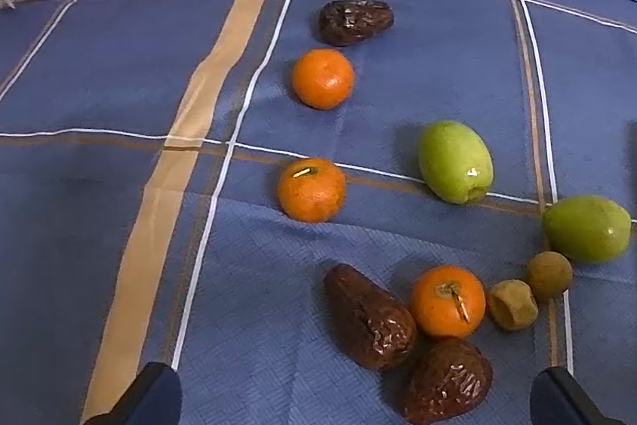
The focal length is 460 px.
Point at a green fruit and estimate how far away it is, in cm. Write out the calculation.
Location: (455, 158)
Endpoints: (419, 170), (488, 153)
Size in the image = sqrt((488 - 419)^2 + (170 - 153)^2) = 71 px
Physical size: about 3.8 cm
Distance from the camera = focal length * physical size / size in the image = 460 * 3.8 / 71 = 24.6 cm
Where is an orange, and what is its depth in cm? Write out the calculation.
Location: (447, 298)
Endpoints: (410, 301), (485, 301)
Size in the image = 485 - 410 = 75 px
Physical size: about 3.5 cm
Distance from the camera = focal length * physical size / size in the image = 460 * 3.5 / 75 = 21.5 cm
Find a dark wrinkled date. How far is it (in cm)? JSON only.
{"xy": [346, 23], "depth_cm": 29.9}
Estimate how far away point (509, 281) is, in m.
0.220
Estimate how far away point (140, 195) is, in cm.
25.4
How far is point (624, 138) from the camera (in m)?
0.286
